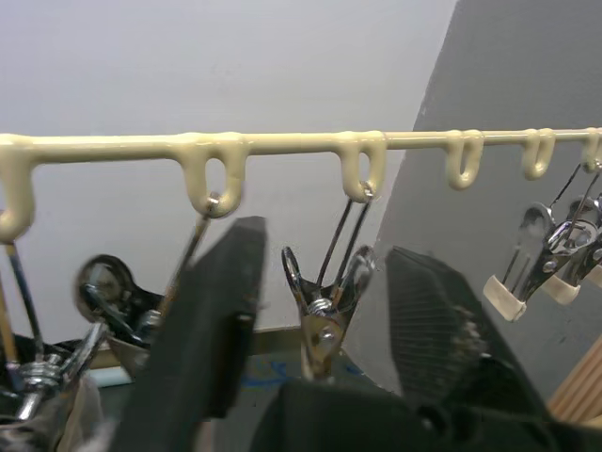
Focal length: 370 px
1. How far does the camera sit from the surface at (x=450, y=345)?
roughly 7.2 cm
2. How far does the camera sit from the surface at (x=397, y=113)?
roughly 90.5 cm
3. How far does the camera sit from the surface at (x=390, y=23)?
roughly 80.4 cm
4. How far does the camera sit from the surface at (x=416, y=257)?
roughly 9.3 cm
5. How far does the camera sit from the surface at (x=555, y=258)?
roughly 20.7 cm
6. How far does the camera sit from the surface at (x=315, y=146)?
roughly 12.2 cm
